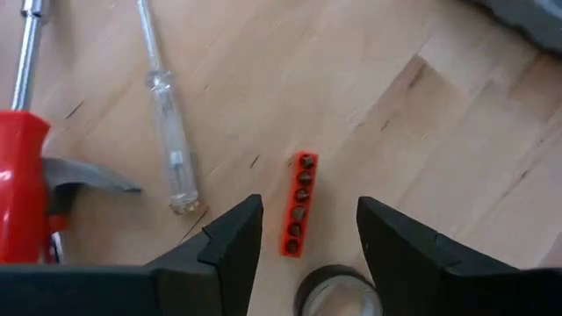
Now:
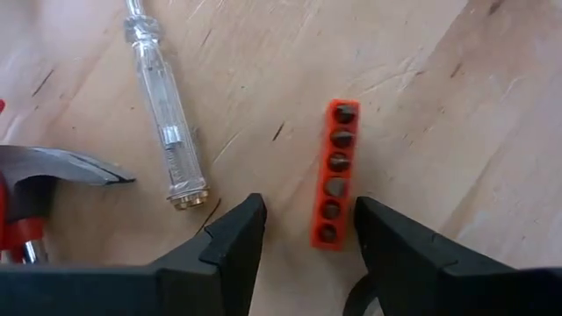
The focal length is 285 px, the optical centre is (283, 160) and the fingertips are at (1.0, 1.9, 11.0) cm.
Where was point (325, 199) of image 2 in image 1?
[291, 221]
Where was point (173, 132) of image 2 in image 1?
[178, 156]
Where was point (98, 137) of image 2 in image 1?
[117, 155]
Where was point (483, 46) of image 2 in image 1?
[404, 110]
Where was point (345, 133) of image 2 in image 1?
[307, 176]
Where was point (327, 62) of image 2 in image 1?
[294, 113]
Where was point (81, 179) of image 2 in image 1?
[105, 187]
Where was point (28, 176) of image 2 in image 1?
[64, 182]
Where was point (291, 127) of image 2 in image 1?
[264, 159]
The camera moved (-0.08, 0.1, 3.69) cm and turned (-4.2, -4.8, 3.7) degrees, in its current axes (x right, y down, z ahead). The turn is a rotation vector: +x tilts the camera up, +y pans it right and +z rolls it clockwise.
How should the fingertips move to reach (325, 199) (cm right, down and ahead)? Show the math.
In image 1: (291, 221)
Lens distortion: small, but the parallax is too slight for a reliable depth
Depth ≈ 10.1 cm
Right of the camera = (x − centre x) × depth / focal length = (325 − 283) × 10.1 / 285 = 1.5 cm
Down from the camera = (y − centre y) × depth / focal length = (199 − 160) × 10.1 / 285 = 1.4 cm
From the fingertips = (right, down, depth) − fingertips = (1.5, 1.4, 10.1) − (1.0, 1.9, 11.0) = (0.5, -0.5, -0.9) cm
Between the fingers? yes
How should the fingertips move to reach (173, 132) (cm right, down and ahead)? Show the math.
In image 1: (178, 156)
Lens distortion: small
Without the rotation = (178, 156) rotated by (4.2, 4.8, -3.7) degrees = (203, 141)
Shift in x = 203 − 173 = 30 px
Pixels from centre = 203 − 283 = -80 px
Depth = (focal length × move right − pixels from centre × move ahead) / shift = (285 × (-0.08) − (-80) × 3.69) / 30 = (-22.8 − (-295.2)) / 30 = 272.4 / 30 = 9.1 cm
Right of the camera = (x − centre x) × depth / focal length = (173 − 283) × 9.1 / 285 = -3.5 cm
Down from the camera = (y − centre y) × depth / focal length = (132 − 160) × 9.1 / 285 = -0.9 cm
From the fingertips = (right, down, depth) − fingertips = (-3.5, -0.9, 9.1) − (1.0, 1.9, 11.0) = (-4.5, -2.8, -1.9) cm
Between the fingers? no
